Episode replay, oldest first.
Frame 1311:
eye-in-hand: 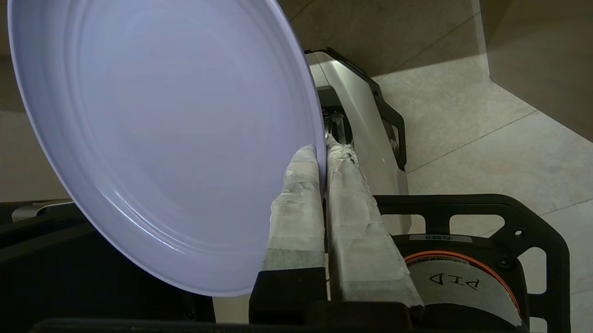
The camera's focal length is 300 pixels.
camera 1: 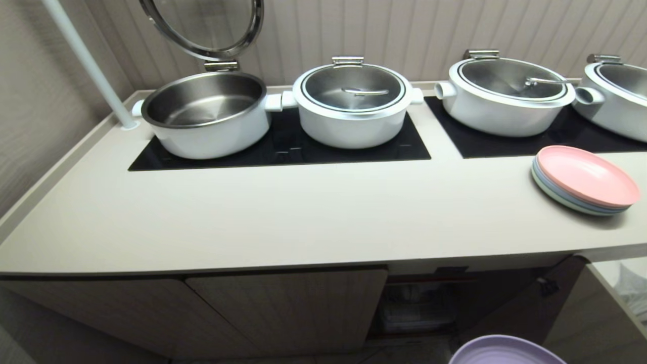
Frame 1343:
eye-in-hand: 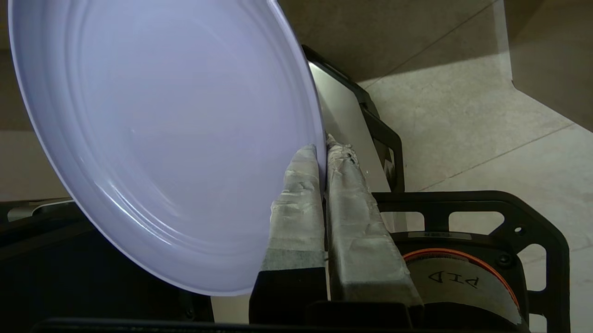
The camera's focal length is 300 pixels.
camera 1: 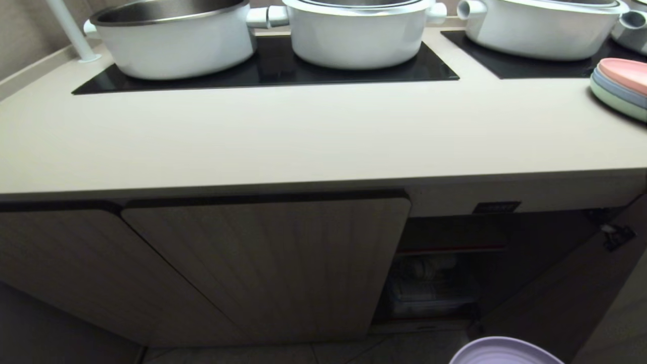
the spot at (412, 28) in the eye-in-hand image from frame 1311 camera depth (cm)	90.3
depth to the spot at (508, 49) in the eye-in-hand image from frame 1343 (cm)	66.7
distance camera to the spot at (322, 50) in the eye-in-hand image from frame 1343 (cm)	80.0
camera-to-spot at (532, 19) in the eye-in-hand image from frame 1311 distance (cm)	47.4
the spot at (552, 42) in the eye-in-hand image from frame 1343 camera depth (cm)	43.3
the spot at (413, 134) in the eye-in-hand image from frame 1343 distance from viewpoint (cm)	81.8
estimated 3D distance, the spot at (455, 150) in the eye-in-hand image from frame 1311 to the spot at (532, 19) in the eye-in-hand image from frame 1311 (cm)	58.4
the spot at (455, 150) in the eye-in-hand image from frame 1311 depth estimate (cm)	100.6
